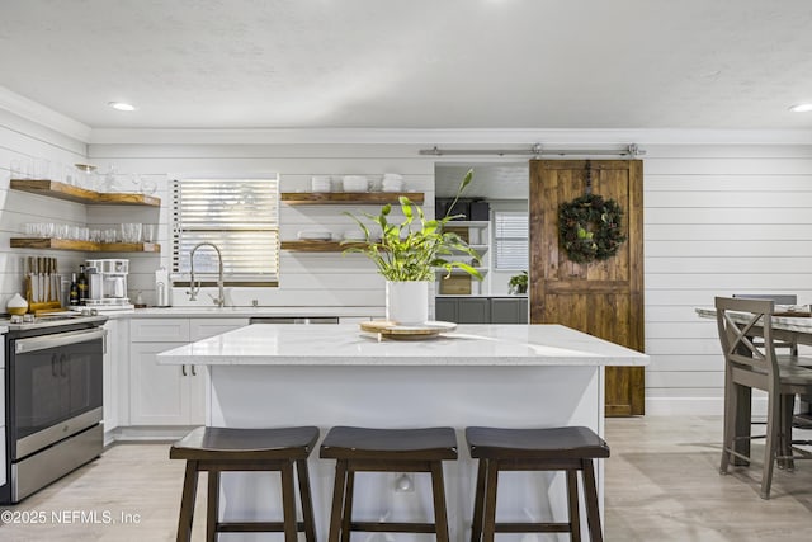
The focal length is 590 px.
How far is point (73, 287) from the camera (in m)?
4.543
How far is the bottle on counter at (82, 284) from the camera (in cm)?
459.0
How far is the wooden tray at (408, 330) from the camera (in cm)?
242.2
